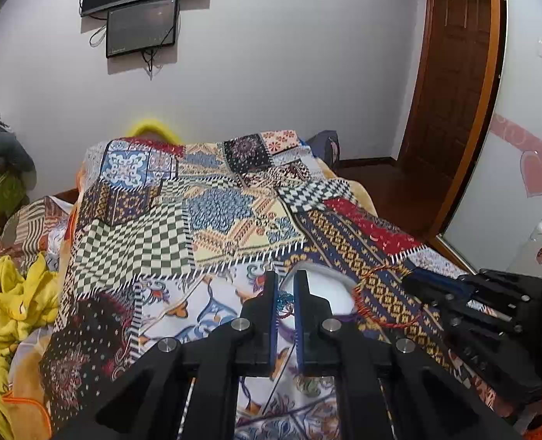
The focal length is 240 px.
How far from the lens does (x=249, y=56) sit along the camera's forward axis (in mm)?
1165

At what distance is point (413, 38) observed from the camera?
1323 millimetres

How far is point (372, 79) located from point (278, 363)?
6.436 feet

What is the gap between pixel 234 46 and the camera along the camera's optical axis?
1097mm

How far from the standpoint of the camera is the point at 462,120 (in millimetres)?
1227

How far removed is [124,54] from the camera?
33.44 inches

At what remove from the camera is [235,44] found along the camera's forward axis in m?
1.092

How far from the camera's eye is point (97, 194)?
0.432m

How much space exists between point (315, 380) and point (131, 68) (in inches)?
59.02

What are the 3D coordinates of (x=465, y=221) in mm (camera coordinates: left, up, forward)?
(-1009, -12, 938)

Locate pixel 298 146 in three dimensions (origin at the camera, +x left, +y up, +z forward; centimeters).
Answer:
(-9.1, 25.1, 77.8)

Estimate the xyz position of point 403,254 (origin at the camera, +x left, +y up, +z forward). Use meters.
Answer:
(-0.208, -0.056, 0.331)

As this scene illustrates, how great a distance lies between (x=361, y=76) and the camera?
57.69 inches

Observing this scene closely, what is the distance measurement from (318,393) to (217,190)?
0.382 meters

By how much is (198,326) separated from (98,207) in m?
0.359

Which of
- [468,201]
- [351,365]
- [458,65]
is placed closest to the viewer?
[351,365]

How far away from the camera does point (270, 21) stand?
3.452ft

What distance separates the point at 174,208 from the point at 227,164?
39.6 centimetres

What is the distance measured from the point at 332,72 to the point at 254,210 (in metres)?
1.479

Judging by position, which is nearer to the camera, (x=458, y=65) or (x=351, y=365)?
(x=351, y=365)

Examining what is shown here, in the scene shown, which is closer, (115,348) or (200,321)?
(115,348)

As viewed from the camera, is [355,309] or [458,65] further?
[458,65]

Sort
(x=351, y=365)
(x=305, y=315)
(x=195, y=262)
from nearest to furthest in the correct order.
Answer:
(x=351, y=365) → (x=305, y=315) → (x=195, y=262)
